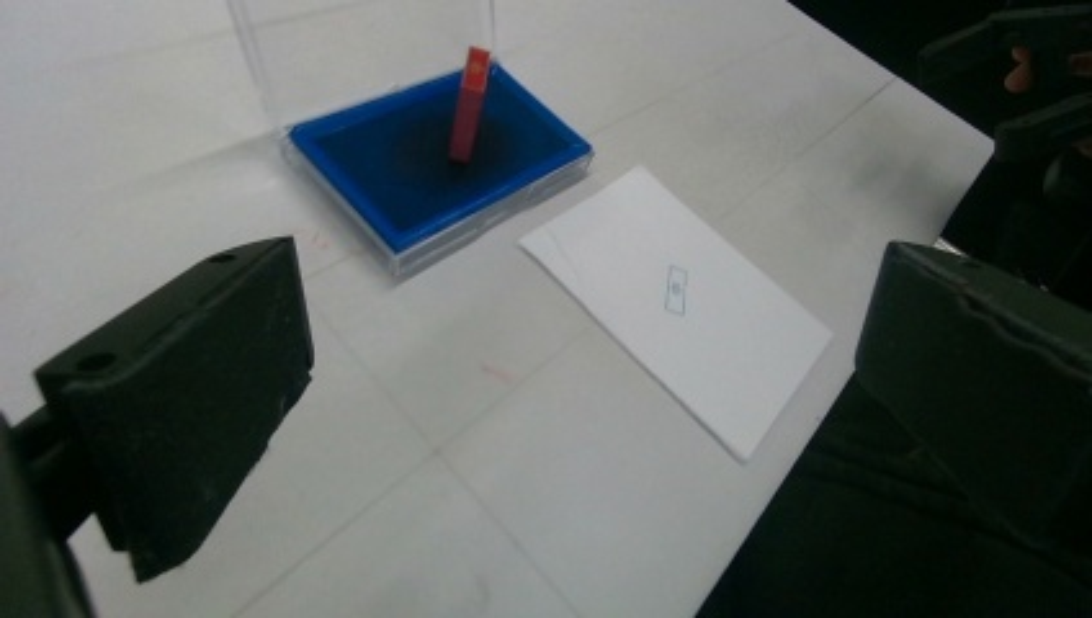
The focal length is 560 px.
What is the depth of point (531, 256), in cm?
27.4
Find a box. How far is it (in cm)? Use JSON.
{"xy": [354, 60], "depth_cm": 31.7}
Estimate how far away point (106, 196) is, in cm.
22.8
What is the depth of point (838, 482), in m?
0.256
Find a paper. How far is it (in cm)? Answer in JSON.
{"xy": [717, 333], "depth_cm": 28.1}
